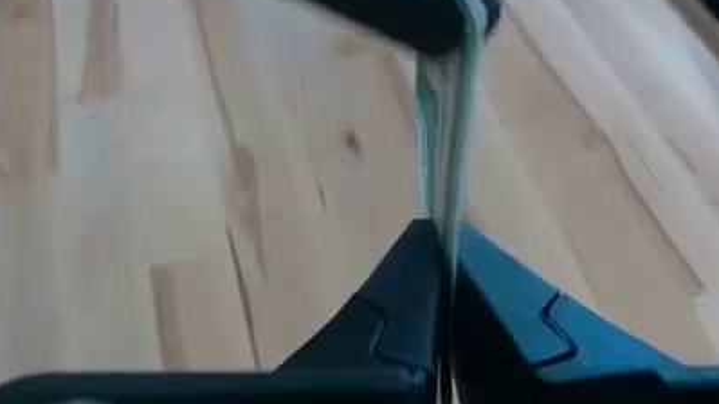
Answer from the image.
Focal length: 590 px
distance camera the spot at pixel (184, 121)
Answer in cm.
37.4 cm.

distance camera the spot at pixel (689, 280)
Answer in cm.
30.6 cm.

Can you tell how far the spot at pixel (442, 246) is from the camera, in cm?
9.4 cm.

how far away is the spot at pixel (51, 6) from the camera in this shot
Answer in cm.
43.3 cm.

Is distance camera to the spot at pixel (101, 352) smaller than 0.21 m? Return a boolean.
False

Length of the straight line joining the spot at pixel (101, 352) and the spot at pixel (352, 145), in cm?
17.3 cm.

